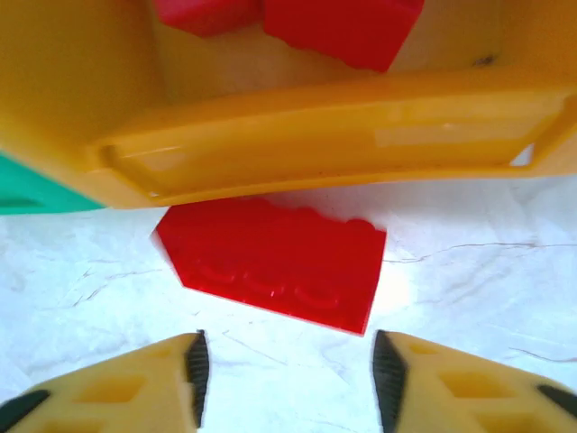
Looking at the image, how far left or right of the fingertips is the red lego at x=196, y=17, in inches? left by 0.9
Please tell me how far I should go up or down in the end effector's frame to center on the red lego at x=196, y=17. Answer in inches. up by 3.1
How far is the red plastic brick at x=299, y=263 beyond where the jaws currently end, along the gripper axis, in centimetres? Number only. 2.4
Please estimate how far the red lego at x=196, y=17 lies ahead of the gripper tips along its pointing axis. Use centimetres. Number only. 2.5
